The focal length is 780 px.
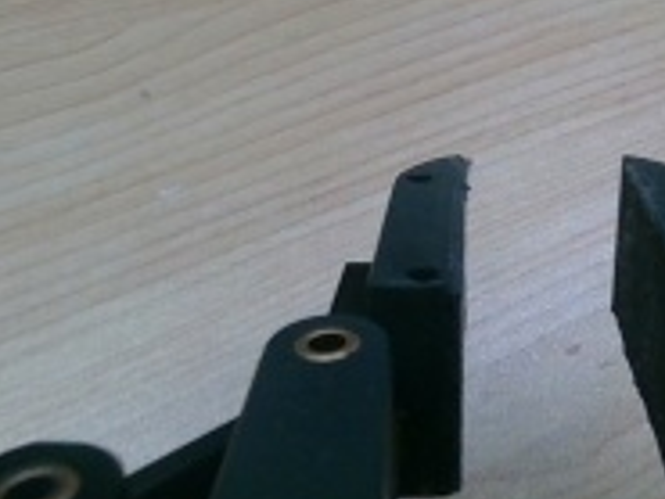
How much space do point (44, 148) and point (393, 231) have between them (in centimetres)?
11.6

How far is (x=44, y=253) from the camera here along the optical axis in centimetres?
16.1

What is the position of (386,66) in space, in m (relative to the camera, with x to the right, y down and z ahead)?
(0.013, -0.044, 0.184)

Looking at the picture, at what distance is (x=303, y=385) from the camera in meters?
0.067

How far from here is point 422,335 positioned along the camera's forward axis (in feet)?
0.249

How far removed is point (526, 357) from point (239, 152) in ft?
0.250

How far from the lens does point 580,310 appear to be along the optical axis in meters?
0.141

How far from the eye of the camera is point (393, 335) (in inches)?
3.01

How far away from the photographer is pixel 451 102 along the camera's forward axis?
0.175 meters

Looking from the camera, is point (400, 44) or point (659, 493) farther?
point (400, 44)

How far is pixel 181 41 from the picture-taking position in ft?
0.642

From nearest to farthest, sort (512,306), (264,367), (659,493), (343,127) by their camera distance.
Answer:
(264,367)
(659,493)
(512,306)
(343,127)

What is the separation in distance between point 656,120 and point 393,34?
0.068 metres

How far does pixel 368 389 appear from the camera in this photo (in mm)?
65

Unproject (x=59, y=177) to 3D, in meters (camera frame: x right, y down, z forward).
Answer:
(-0.056, -0.015, 0.173)

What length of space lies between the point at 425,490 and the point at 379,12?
0.143 m

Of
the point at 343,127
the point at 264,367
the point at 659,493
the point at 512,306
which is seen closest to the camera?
the point at 264,367

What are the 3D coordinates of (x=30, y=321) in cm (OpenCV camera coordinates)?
(-5.3, 1.2, 15.3)

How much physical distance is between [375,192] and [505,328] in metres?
0.041

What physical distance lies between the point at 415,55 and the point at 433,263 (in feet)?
0.389

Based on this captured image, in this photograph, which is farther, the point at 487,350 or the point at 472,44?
the point at 472,44

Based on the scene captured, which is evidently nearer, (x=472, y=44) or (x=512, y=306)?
(x=512, y=306)

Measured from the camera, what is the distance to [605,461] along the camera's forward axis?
0.125m
